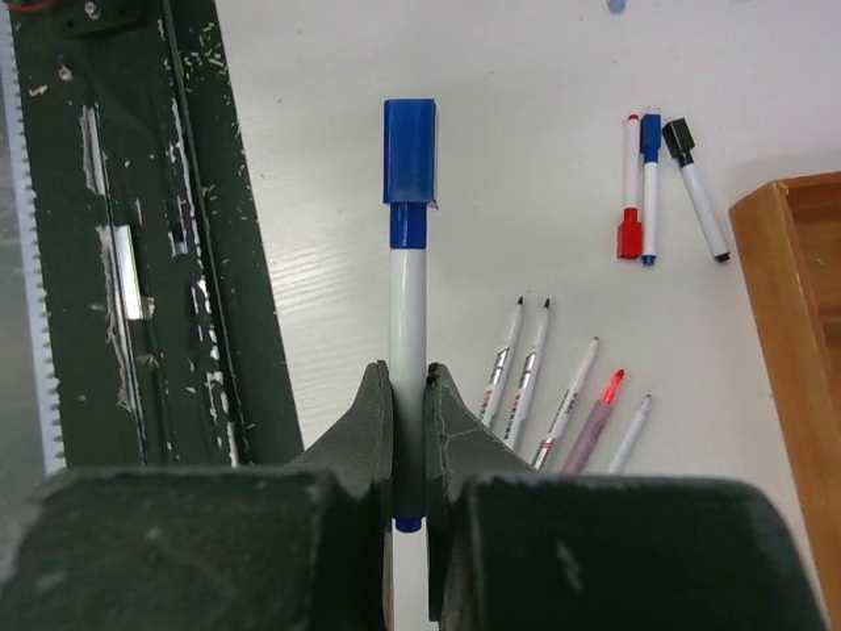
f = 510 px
length (the blue pen cap at (x=410, y=143)) = 23 millimetres
width (the blue pen cap at (x=410, y=143)) = 12 millimetres
range to the black cap at (x=676, y=132) = 353 millimetres
